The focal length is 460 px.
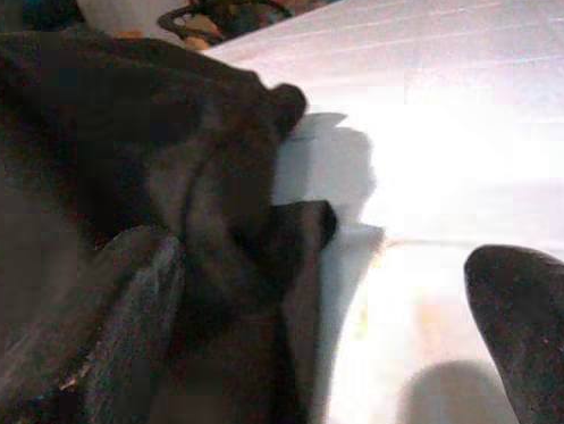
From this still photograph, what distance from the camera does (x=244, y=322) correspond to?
14.5 centimetres

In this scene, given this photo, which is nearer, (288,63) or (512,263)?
(512,263)

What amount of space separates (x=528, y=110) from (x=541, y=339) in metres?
0.219

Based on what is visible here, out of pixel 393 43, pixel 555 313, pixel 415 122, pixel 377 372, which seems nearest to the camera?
pixel 555 313

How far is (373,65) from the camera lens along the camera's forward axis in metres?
0.421

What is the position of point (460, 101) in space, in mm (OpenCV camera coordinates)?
(114, -70, 293)

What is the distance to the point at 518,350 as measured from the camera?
0.261ft

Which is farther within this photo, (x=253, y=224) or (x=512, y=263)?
(x=253, y=224)

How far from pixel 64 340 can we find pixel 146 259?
0.025 metres

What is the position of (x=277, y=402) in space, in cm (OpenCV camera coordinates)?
(-0.1, 5.5, 13.0)

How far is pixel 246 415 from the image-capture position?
121 mm

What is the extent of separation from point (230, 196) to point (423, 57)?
0.295 meters

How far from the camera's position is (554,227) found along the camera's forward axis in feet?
0.545

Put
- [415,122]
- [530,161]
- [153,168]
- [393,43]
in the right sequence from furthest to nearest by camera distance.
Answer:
[393,43], [415,122], [530,161], [153,168]

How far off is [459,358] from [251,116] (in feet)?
0.467

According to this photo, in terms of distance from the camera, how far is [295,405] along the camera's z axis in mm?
130

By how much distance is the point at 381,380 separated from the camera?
131mm

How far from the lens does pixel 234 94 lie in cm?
22.6

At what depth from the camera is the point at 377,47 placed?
47.4 centimetres

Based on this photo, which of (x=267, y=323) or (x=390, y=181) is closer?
(x=267, y=323)

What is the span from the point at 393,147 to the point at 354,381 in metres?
0.162

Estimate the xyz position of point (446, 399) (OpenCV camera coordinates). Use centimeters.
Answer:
(4.4, 5.0, 12.0)

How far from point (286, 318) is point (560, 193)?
0.403 ft
